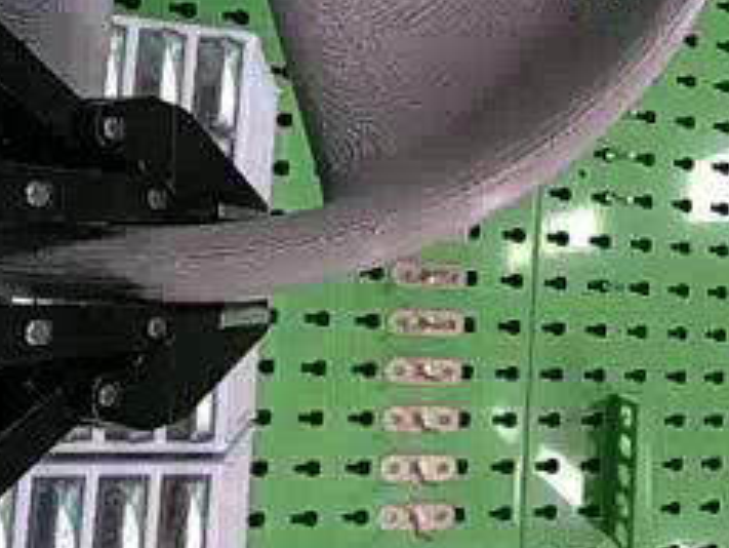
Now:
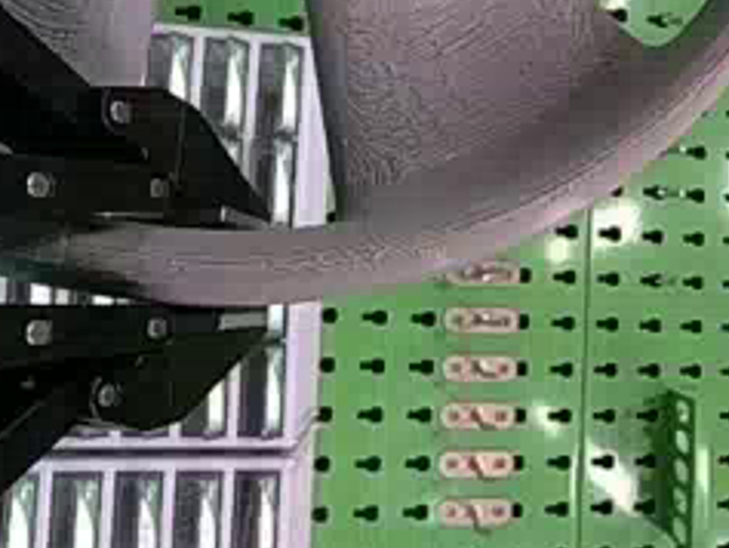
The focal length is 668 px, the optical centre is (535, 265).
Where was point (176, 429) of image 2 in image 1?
[102, 433]
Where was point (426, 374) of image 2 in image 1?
[368, 377]
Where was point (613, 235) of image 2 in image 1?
[561, 239]
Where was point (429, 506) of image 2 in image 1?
[369, 511]
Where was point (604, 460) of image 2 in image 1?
[548, 464]
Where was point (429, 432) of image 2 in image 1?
[370, 436]
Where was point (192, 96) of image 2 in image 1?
[124, 88]
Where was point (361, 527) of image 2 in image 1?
[299, 534]
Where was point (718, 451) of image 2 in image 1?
[661, 455]
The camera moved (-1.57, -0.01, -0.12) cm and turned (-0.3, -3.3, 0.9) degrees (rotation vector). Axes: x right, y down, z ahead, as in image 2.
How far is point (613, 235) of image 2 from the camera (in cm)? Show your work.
In image 1: (561, 239)
Lens distortion: small
Without the rotation = (561, 239) rotated by (0.3, 3.3, -0.9) degrees = (599, 235)
Shift in x = 599 - 613 = -14 px
Pixels from centre = 599 - 535 = 64 px
Depth = (focal length * move right - pixels from centre * move ahead) / shift = (668 * (-1.57) - 64 * (-0.12)) / (-14) = (-1048.76 - (-7.68)) / (-14) = -1041.08 / (-14) = 74.4 cm
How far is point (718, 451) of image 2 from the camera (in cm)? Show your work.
In image 1: (661, 455)
Lens distortion: small
Without the rotation = (661, 455) rotated by (0.3, 3.3, -0.9) degrees = (704, 451)
Shift in x = 704 - 718 = -14 px
Pixels from centre = 704 - 535 = 169 px
Depth = (focal length * move right - pixels from centre * move ahead) / shift = (668 * (-1.57) - 169 * (-0.12)) / (-14) = (-1048.76 - (-20.28)) / (-14) = -1028.48 / (-14) = 73.5 cm
